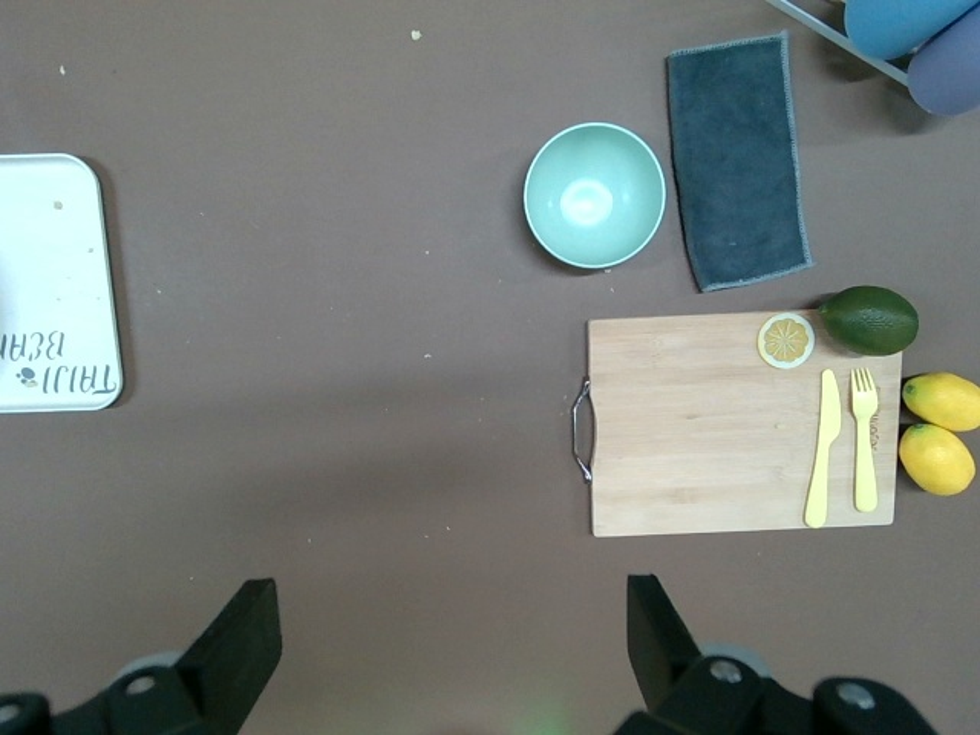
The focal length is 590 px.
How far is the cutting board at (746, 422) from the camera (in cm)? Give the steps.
Real span ≈ 32.4 cm
Endpoints: (595, 427), (898, 417)
Apparent span = √((898 − 595)² + (427 − 417)²) = 303 px
Distance = focal length × real span ÷ apparent span = 590 × 32.4 ÷ 303 = 63.1 cm
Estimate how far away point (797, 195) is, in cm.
60.2
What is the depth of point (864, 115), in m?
0.593
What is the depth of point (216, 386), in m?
0.634
